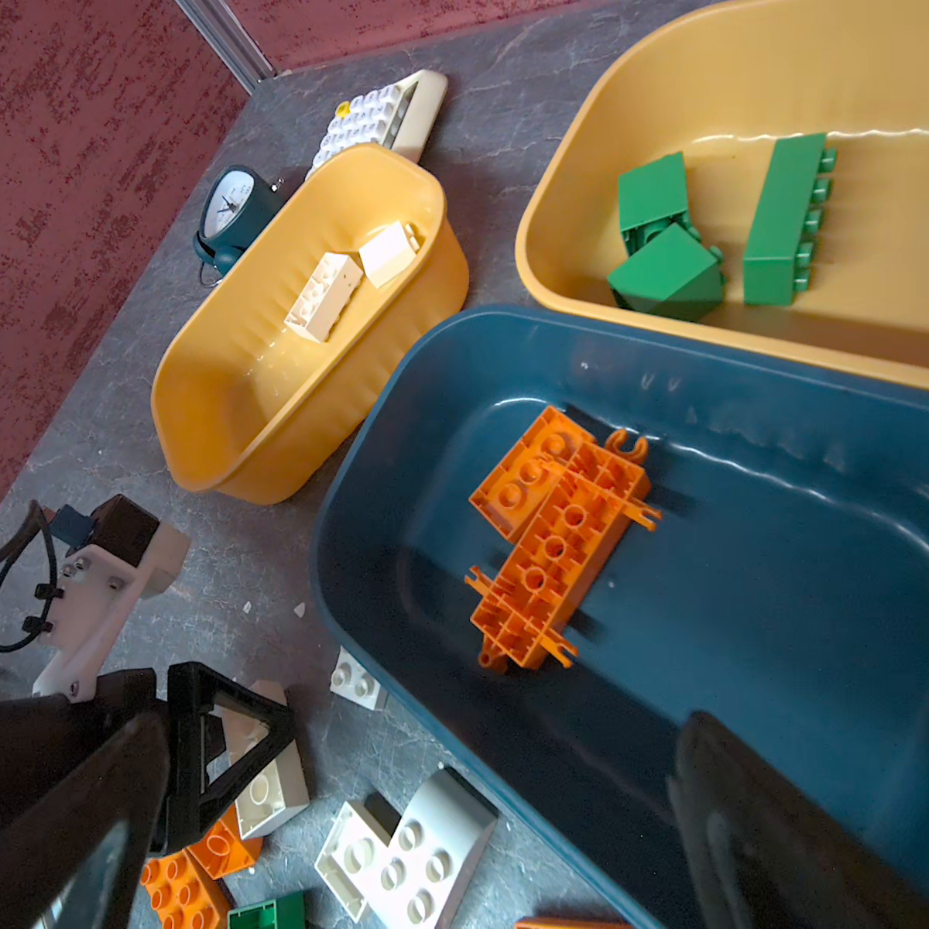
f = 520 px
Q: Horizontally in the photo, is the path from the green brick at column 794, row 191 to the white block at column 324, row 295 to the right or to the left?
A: left
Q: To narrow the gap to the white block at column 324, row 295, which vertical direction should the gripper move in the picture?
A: up
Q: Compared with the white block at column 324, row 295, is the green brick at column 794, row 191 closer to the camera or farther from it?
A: closer
